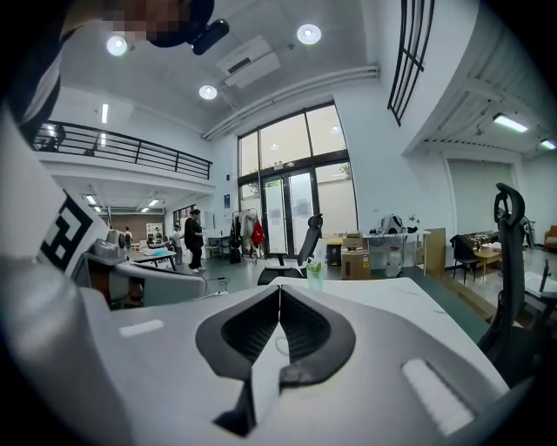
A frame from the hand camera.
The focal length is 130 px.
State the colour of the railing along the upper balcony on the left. The balcony railing is black.
For my depth test, please say which of the spot at <238, 169> and the spot at <179, 265> is the farther object. spot at <238, 169>
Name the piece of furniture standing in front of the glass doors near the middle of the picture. An office chair.
How far from the camera would you say the spot near <315, 276> is? Give it in m. 0.56
How far does the spot at <173, 132> sit from the spot at <179, 265>? Give it in m. 4.38
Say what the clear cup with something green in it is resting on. The cup is on the white table.
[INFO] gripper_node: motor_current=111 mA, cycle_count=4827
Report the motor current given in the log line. The motor current is 111 mA.
